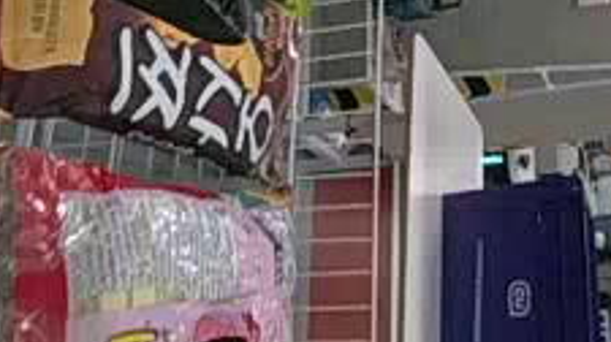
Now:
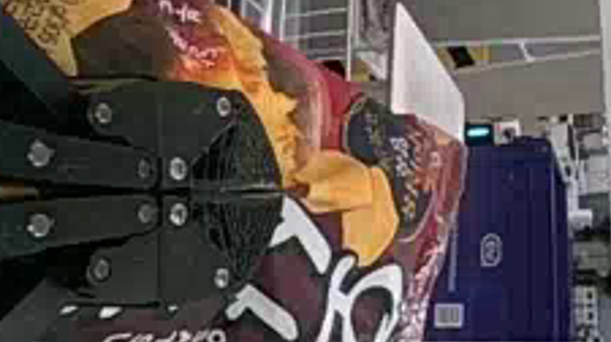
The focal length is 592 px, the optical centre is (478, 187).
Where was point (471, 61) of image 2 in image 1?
[488, 90]
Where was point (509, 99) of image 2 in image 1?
[527, 128]
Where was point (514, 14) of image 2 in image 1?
[532, 40]
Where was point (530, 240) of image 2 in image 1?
[563, 288]
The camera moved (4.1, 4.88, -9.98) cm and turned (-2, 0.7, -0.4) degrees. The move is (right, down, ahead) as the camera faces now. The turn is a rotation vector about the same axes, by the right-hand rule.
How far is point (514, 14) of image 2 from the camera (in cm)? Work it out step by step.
Same point in image 1: (532, 40)
Lens distortion: small
With the camera's turn undone = (532, 40) rotated by (2, -0.7, 0.4) degrees = (526, 18)
Parallax in x = 526 − 514 = 12 px
Pixels from centre = 526 − 478 = 48 px
Depth = (focal length × move right − pixels from centre × move ahead) / parallax = (592 × 4.1 − 48 × (-9.98)) / 12 = (2427.2 − (-479.04)) / 12 = 2906.24 / 12 = 242.2 cm
